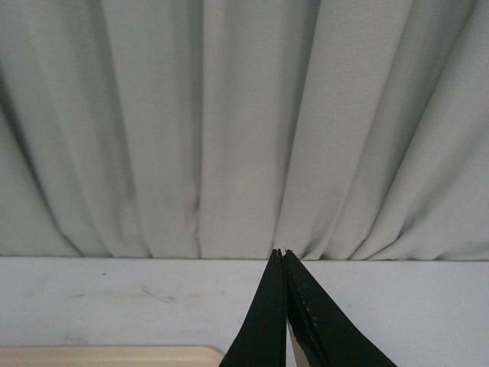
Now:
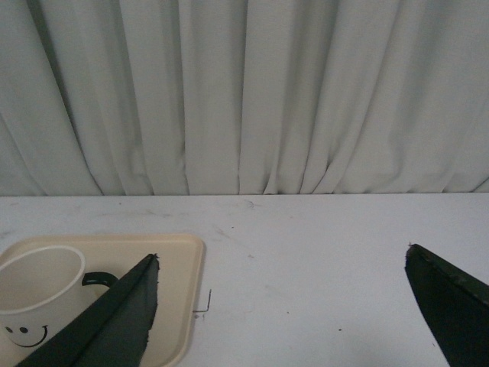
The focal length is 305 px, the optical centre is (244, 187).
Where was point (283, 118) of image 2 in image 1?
[354, 173]
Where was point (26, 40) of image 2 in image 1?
out of view
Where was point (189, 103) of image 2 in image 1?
[212, 148]
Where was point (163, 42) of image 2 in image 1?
[175, 53]
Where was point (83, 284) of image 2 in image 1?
out of view
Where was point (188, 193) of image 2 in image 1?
[200, 257]
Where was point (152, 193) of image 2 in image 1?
[150, 256]
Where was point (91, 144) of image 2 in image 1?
[60, 198]
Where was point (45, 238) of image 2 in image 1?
out of view
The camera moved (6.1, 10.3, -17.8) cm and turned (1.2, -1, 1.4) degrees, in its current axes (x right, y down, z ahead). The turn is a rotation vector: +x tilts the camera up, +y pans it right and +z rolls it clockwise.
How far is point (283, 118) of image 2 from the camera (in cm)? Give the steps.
Match in image 1: (354, 173)
Lens distortion: small
With the camera's turn undone = (354, 173) rotated by (-1.2, 1, -1.4) degrees = (360, 177)
Disparity in x = 360 - 283 = 77 px
Pixels from centre = 360 - 244 = 116 px
Depth = (focal length * move right - pixels from centre * move ahead) / disparity = (305 * 6.1 - 116 * (-17.8)) / 77 = (1860.5 - (-2064.8)) / 77 = 3925.3 / 77 = 51.0 cm
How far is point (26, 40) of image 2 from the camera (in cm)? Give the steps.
Match in image 1: out of view, so can't triangulate
Depth by eye ~ 44.8 cm
